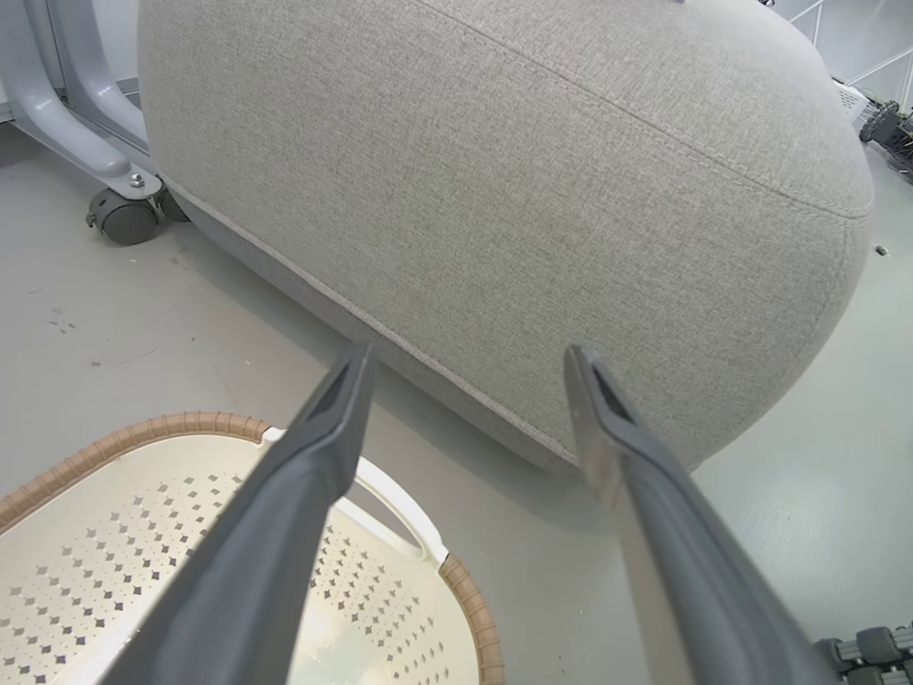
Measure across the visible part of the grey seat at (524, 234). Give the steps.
Actual span: about 49.2 cm
Edge pixels: (209, 234), (868, 234)
Span in the image = 868 - 209 = 659 px
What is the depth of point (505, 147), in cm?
26.0
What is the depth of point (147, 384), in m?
0.41
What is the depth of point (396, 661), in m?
0.30
